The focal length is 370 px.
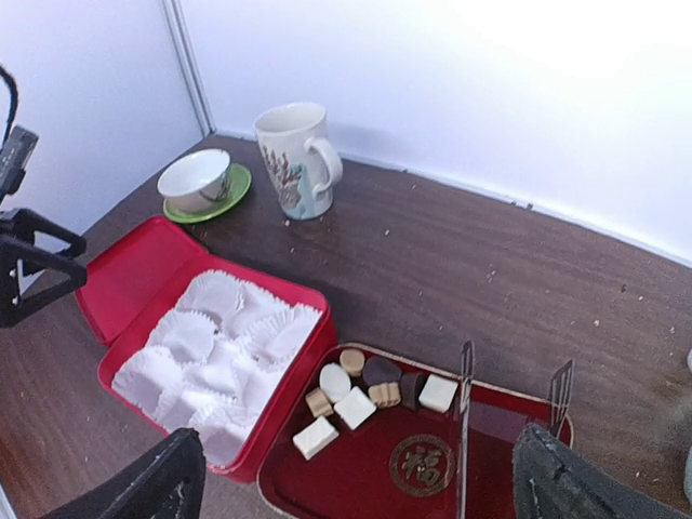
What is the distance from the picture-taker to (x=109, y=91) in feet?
1.799

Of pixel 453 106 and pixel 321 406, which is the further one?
pixel 453 106

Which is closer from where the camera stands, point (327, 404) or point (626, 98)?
point (327, 404)

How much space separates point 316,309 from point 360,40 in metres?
0.392

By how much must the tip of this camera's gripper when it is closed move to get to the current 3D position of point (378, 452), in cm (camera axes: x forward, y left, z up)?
(18.9, -2.2, -11.1)

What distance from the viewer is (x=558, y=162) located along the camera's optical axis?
441mm

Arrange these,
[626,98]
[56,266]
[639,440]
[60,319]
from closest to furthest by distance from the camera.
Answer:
[56,266]
[639,440]
[626,98]
[60,319]

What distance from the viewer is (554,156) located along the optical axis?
17.25 inches

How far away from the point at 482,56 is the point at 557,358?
0.372m

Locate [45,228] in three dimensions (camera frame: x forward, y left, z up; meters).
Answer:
(0.267, 0.293, 0.028)

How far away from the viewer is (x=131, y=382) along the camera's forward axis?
310 mm

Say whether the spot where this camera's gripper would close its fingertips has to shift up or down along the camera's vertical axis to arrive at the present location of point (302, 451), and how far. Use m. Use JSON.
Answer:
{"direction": "down", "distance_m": 0.107}

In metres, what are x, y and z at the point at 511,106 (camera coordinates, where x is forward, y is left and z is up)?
(0.428, -0.213, 0.200)

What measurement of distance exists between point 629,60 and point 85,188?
2.916ft

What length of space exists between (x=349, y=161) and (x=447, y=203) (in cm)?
18.7

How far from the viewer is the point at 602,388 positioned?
0.291m

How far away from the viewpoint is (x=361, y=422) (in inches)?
11.85

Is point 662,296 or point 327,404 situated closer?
point 327,404

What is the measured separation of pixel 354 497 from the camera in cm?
25.5

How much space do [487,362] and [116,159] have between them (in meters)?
0.732

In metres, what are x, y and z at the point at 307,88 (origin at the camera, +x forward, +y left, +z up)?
(0.584, 0.075, 0.291)

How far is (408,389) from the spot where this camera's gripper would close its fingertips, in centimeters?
21.7

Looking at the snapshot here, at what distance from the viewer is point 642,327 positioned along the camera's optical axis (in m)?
0.328

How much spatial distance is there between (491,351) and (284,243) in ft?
0.933

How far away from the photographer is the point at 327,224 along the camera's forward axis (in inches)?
19.38

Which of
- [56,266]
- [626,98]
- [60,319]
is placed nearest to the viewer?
[56,266]

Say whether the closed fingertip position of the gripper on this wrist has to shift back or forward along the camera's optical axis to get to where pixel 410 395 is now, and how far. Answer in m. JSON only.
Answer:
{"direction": "forward", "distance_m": 0.201}
